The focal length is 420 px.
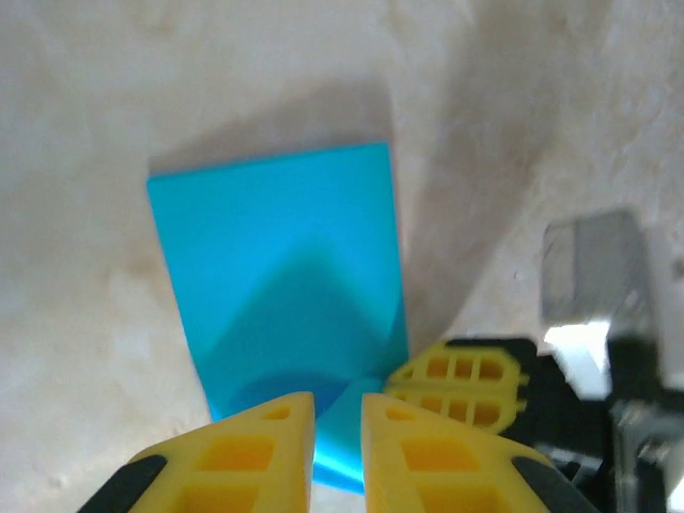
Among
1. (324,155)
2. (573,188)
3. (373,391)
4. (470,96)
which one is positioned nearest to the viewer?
(324,155)

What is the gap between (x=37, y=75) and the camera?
118 mm

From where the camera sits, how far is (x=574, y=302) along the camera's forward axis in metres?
0.106

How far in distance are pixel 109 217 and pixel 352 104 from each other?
0.103 meters

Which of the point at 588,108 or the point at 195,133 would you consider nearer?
the point at 195,133

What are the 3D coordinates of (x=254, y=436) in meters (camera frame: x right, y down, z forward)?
(-0.014, 0.030, 0.072)

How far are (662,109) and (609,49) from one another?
0.096 m

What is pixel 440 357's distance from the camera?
7.40 inches

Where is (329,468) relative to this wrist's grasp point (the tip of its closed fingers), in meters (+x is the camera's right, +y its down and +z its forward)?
(-0.003, 0.055, 0.085)

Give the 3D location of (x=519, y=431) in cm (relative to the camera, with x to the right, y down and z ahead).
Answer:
(6.6, 6.1, 14.8)

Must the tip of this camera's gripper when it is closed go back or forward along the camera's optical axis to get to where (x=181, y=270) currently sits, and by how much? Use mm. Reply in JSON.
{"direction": "forward", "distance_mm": 51}

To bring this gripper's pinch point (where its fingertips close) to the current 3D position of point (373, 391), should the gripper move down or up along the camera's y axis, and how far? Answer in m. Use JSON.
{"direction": "down", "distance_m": 0.025}

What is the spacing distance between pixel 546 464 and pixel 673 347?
0.050m

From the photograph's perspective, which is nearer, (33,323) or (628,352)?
(628,352)

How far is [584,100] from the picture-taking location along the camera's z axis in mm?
272

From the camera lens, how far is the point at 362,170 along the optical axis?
181 millimetres

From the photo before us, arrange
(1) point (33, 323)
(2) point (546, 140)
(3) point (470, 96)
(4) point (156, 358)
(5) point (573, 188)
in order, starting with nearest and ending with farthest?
1. (1) point (33, 323)
2. (4) point (156, 358)
3. (3) point (470, 96)
4. (2) point (546, 140)
5. (5) point (573, 188)

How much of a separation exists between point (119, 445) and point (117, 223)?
74mm

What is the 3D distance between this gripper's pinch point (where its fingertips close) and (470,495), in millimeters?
39

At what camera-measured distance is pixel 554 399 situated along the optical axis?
15.2 centimetres

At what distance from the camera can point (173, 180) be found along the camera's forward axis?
14.0 centimetres

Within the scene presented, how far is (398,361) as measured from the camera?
0.204 m

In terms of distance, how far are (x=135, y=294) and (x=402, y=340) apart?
12.2 cm

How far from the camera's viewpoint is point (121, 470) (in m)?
0.061

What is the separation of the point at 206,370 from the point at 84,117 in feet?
0.302

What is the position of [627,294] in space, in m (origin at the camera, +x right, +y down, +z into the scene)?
(0.071, 0.008, 0.101)

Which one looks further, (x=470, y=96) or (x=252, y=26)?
(x=470, y=96)
